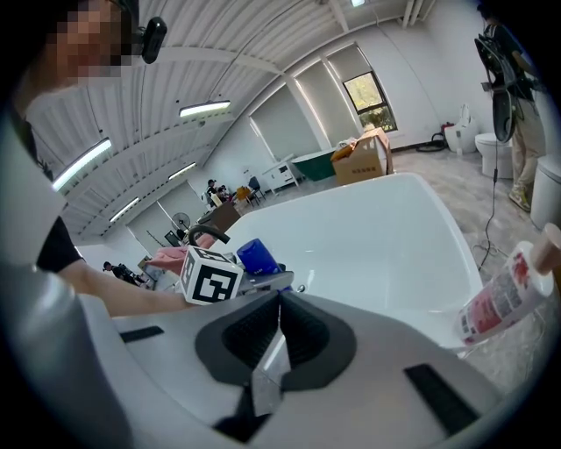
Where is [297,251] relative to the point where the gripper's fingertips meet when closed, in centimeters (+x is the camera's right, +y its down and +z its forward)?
(14.9, 19.2, 112.0)

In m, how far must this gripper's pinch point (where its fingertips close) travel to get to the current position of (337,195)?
0.798

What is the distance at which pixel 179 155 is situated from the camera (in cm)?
345.3

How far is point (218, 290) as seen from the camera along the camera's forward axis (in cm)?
16.0

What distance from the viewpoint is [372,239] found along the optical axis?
0.770 meters

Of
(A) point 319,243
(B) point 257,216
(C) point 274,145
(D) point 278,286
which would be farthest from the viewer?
(C) point 274,145

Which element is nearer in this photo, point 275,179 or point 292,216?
point 292,216

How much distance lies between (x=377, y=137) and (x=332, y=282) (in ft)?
5.860

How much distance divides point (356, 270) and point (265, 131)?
425.7 cm

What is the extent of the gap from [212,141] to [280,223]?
504.5cm

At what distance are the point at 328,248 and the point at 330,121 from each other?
3296mm

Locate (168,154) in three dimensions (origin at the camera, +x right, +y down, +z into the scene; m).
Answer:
(-3.424, -2.125, 2.957)

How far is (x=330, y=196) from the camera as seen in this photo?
2.661ft

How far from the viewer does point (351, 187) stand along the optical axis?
0.713 meters

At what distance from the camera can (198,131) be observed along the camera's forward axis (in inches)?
119.08

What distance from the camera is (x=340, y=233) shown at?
2.924 ft

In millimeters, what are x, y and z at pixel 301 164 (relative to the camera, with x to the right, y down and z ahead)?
(436, -1430, 2917)

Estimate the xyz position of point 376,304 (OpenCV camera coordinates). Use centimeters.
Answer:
(53.7, 45.5, 59.3)

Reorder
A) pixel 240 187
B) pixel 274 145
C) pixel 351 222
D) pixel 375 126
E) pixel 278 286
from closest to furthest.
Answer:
1. pixel 278 286
2. pixel 351 222
3. pixel 375 126
4. pixel 274 145
5. pixel 240 187

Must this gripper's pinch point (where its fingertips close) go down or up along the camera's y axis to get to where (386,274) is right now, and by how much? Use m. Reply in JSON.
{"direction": "down", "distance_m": 0.261}

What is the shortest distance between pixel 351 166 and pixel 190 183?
239.05 inches

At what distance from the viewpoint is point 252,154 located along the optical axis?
4.056 m

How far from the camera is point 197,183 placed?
512.4 centimetres

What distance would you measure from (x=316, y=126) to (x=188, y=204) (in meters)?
5.680

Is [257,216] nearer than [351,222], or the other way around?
[351,222]

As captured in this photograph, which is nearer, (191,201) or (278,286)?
(278,286)

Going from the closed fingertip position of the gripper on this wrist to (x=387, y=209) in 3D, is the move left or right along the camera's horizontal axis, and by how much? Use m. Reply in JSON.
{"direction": "right", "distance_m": 0.608}
